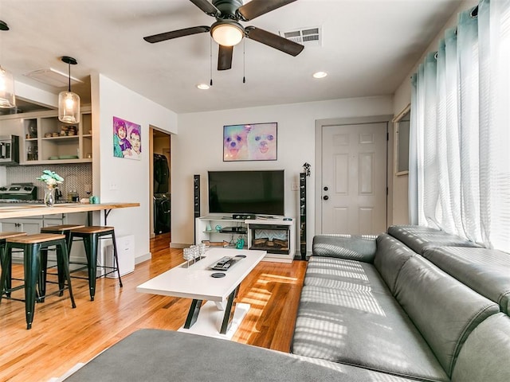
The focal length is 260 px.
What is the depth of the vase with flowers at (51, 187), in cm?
253.3
